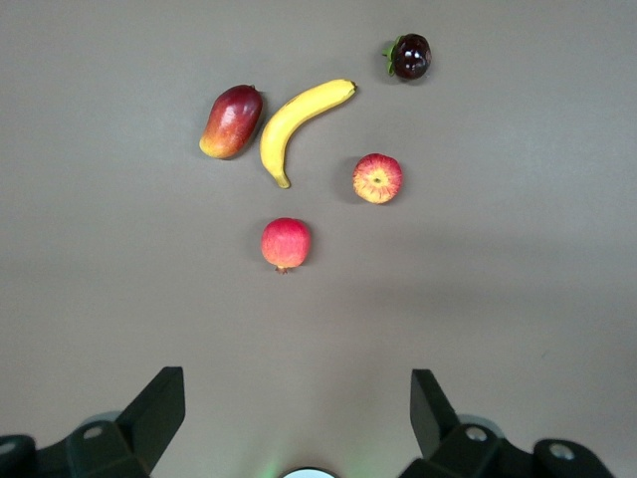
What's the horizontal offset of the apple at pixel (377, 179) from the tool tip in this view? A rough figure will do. right: 9 centimetres
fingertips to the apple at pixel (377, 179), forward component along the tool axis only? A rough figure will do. 41 centimetres
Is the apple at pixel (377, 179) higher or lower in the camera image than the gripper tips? higher
